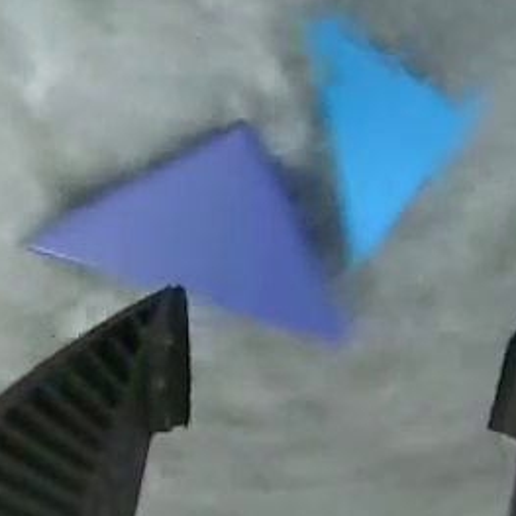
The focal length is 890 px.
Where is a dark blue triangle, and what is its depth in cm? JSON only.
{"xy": [206, 232], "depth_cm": 16.9}
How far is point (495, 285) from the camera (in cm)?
18.1
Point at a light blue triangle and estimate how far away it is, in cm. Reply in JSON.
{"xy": [385, 130], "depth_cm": 16.2}
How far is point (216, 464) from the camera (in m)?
0.193
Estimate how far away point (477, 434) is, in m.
0.192
